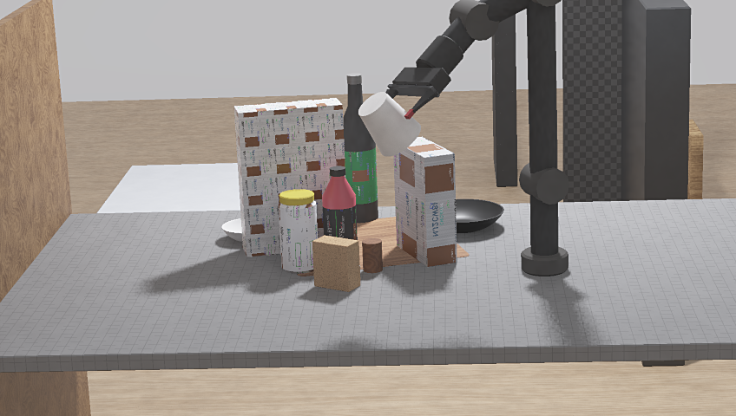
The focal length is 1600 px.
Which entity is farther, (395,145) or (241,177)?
(241,177)

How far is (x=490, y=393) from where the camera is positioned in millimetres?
4064

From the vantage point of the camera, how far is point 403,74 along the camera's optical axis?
9.227 ft

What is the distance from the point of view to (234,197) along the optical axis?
4438 millimetres

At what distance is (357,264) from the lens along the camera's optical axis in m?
2.877

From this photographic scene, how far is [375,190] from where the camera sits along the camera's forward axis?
3.276 metres

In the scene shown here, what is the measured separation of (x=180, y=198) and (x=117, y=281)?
58.17 inches

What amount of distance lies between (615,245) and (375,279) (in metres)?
0.485

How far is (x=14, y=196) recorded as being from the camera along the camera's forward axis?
9.813 ft

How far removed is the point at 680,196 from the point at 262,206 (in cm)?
141.4

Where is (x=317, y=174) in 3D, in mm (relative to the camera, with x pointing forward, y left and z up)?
(3065, 97, 64)

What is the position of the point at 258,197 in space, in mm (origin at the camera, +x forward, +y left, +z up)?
(3053, 209, 21)

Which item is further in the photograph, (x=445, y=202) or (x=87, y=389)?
(x=87, y=389)

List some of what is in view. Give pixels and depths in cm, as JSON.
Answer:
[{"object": "cup", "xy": [388, 124], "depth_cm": 272.0}, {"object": "jar", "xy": [297, 230], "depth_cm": 294.3}]

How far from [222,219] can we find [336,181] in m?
0.427

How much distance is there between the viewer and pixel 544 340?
2.599 metres

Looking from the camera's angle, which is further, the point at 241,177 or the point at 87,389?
the point at 87,389

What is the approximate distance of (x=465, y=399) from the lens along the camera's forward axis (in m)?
4.033
